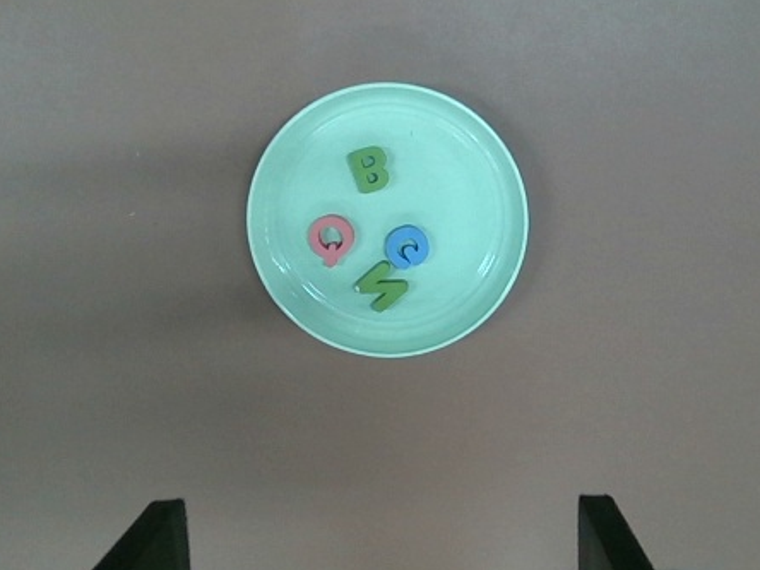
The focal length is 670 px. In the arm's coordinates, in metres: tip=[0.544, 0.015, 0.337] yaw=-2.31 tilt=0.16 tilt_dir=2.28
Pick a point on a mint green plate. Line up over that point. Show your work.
Mint green plate: pixel (447, 180)
Spot straight below the gripper: (416, 223)
Gap right in the image ≈ 0.023 m
Gap up in the image ≈ 0.032 m
Image right, in the arm's axes = (cos(yaw), sin(yaw)) = (cos(-2.31), sin(-2.31)) = (-0.674, -0.739)
Image up, in the arm's axes = (-sin(yaw), cos(yaw)) = (0.739, -0.674)
Move = gap right · image right + gap up · image up = 0.023 · (-0.674, -0.739) + 0.032 · (0.739, -0.674) = (0.008, -0.039) m
Goal = tip + move = (0.544, 0.015) + (0.008, -0.039) = (0.552, -0.024) m
Length of the move = √(0.008² + (-0.039)²) = 0.040 m
Lined up already (within 0.02 m)? 0.040 ≥ 0.02, so no
